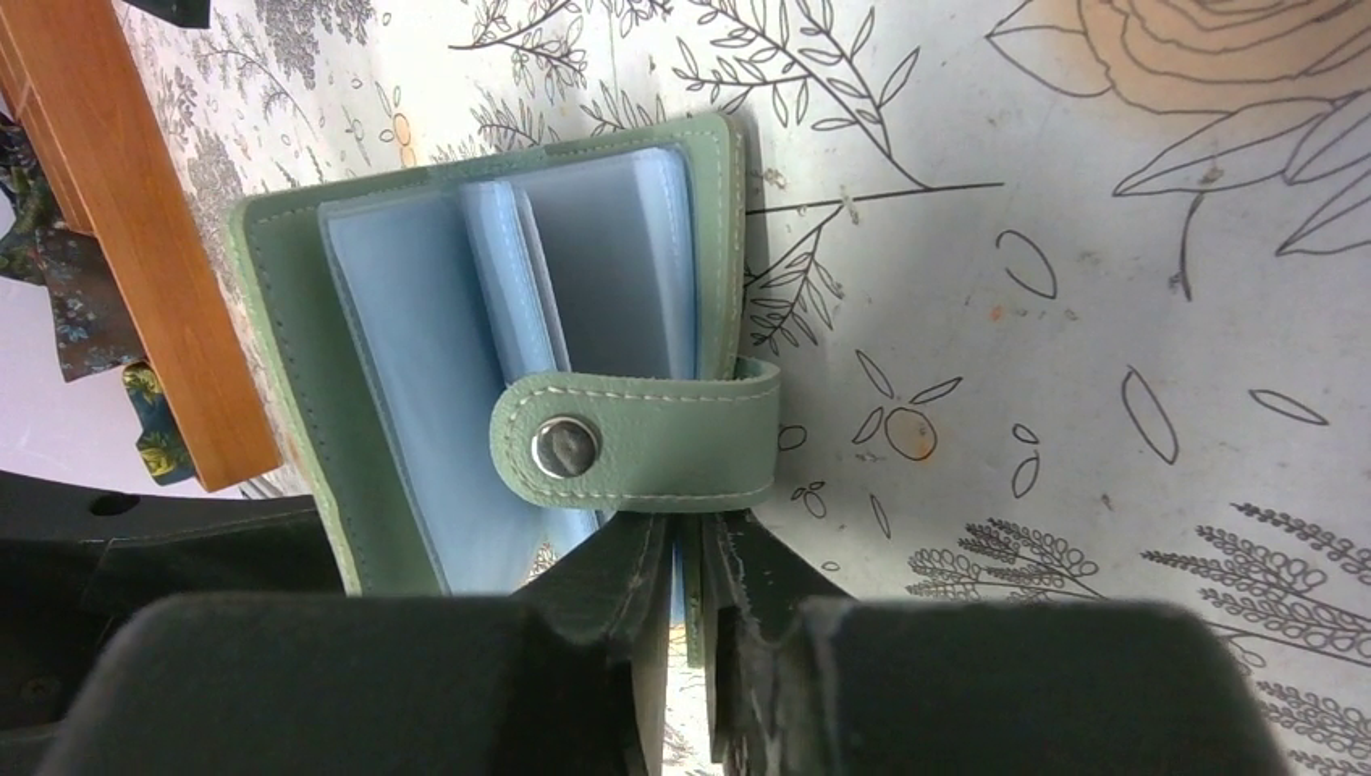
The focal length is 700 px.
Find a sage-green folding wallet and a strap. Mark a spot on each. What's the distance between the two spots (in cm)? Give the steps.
Sage-green folding wallet: at (396, 316), depth ≈ 11.2 cm
Strap: at (607, 443), depth ≈ 10.5 cm
Gap across the image ≈ 4.0 cm
Depth gap = 11.2 − 10.5 = 0.7 cm
Distance = √(gap across the image² + depth gap²) = √(4.0² + 0.7²) = 4.1 cm
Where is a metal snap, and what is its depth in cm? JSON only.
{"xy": [563, 440], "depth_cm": 10.4}
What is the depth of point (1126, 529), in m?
0.095
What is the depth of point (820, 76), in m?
0.104
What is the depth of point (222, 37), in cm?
28.1
